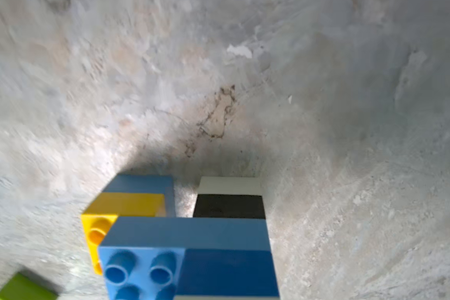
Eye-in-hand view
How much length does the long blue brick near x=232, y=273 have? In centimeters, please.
3.1
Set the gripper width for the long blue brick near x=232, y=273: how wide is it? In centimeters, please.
1.6
